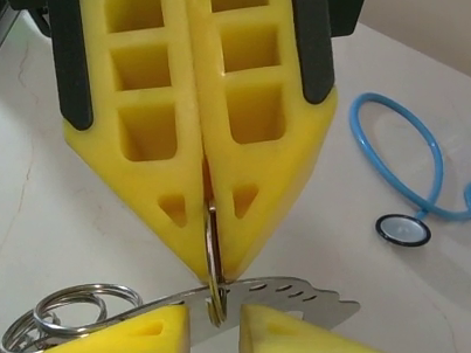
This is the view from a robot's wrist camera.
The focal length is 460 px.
- the stethoscope lateral offset from the jaws (cm; count right as positive): 16.7
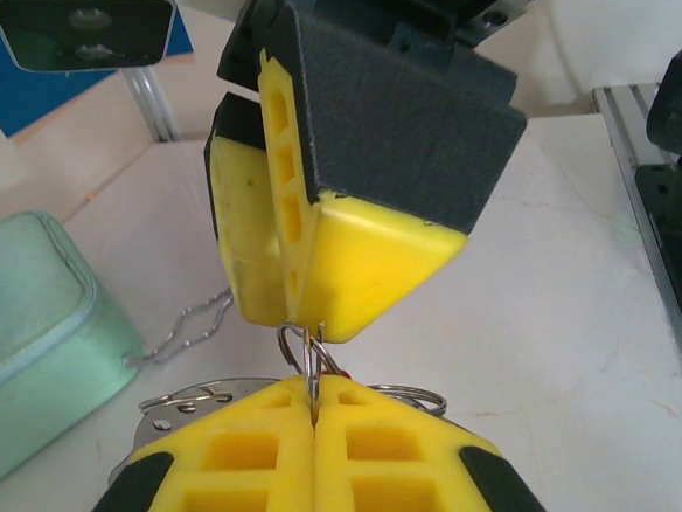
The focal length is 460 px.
- the mint-green zip case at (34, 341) lateral offset from the jaws (cm; count right as positive): -20.0
